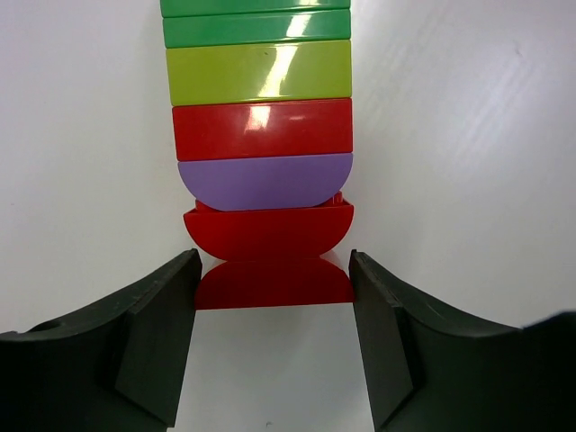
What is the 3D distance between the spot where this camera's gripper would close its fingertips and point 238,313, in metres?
0.06

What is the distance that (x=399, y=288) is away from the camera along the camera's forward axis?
99 mm

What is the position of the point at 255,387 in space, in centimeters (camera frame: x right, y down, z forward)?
(-2.1, 10.0, 20.5)

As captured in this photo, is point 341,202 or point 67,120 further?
point 67,120

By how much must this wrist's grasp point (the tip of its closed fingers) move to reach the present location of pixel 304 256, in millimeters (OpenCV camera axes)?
(12, -3, -14)

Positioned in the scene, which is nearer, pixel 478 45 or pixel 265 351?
pixel 478 45

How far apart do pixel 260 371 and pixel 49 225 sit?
142mm

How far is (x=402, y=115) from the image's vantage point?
16.7 centimetres

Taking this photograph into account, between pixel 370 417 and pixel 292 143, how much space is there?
17.0cm

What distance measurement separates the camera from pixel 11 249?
194 millimetres

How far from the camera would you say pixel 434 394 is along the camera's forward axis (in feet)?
0.21

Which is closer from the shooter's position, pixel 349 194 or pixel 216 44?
pixel 216 44

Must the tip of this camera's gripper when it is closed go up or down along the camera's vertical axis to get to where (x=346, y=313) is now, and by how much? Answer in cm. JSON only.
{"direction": "down", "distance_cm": 3.4}

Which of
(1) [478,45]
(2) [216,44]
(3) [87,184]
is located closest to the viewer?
(2) [216,44]

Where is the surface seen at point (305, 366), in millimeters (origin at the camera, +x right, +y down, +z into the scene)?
(8, 85, 200)

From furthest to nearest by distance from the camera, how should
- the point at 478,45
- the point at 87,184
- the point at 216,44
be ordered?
the point at 87,184, the point at 478,45, the point at 216,44

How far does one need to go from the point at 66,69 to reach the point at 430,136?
0.18 meters

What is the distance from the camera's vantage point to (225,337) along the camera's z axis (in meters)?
0.20

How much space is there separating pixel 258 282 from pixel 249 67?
78 millimetres

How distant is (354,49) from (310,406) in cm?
19.4

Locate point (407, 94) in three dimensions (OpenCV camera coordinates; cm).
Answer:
(5.4, -5.8, 16.5)

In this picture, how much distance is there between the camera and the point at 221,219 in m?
0.13

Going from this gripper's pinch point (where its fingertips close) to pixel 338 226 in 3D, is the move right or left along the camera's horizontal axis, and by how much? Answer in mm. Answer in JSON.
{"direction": "right", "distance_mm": 25}

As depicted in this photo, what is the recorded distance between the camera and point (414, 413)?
75 millimetres

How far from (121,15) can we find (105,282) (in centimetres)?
13.6

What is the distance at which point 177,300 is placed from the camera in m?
0.12

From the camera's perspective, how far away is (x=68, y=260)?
0.19 metres
